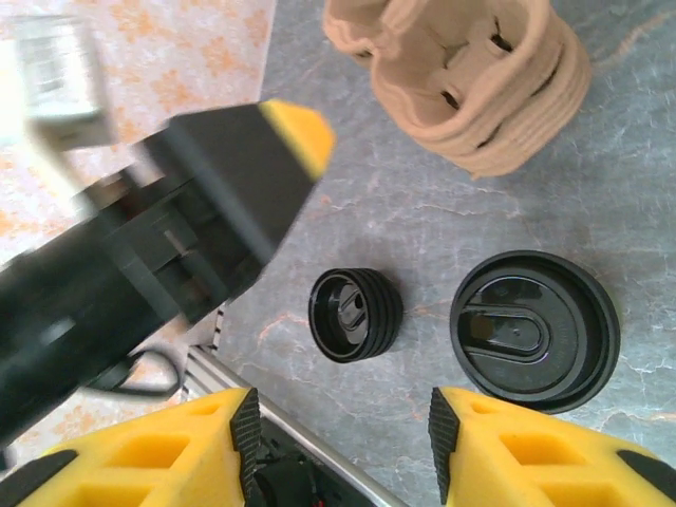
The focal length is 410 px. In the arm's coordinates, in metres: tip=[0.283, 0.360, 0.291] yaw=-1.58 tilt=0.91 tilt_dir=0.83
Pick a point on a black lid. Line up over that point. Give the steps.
Black lid: pixel (532, 327)
Going straight down, the gripper lands at: (559, 342)
Offset right in the picture ≈ -0.012 m
Offset up in the picture ≈ 0.006 m
Picture right, in the arm's axes = (cos(yaw), sin(yaw)) = (cos(-1.58), sin(-1.58)) = (-0.009, -1.000)
Picture up, in the arm's axes = (-sin(yaw), cos(yaw)) = (1.000, -0.009)
Move = offset right × picture right + offset up × picture up = -0.012 × (-0.009, -1.000) + 0.006 × (1.000, -0.009) = (0.006, 0.012) m
Target = tip + move = (0.283, 0.360) + (0.006, 0.012) = (0.289, 0.372) m
Distance to move = √(0.006² + 0.012²) = 0.013 m
Lined up to begin with (within 0.02 m)? 0.013 < 0.02, so yes
